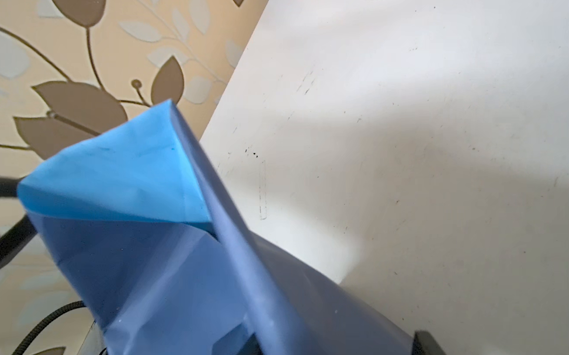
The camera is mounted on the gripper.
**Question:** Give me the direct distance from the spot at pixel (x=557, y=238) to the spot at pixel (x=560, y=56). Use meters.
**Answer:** 0.119 meters

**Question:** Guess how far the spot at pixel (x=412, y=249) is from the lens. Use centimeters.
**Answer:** 19.8 centimeters

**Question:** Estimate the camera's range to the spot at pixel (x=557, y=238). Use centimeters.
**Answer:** 13.4 centimeters

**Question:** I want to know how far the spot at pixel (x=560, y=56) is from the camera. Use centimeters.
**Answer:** 16.6 centimeters

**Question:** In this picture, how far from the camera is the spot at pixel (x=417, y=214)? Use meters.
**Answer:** 0.205 meters

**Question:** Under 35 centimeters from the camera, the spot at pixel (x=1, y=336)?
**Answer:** No

